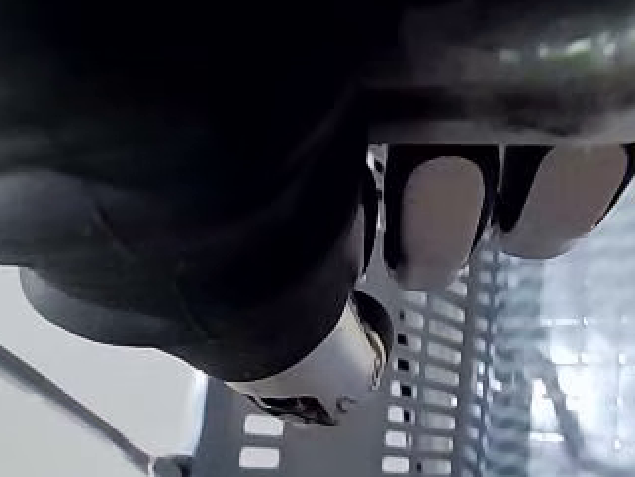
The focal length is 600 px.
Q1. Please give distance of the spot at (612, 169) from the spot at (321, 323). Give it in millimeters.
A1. around 46mm

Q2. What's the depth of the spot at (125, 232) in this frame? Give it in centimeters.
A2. around 6.3cm

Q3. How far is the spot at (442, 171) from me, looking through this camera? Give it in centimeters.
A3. around 8.8cm

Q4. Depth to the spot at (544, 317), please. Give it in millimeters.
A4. around 325mm

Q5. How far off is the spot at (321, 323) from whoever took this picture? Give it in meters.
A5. around 0.085m

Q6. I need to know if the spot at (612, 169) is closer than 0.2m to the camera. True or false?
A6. true

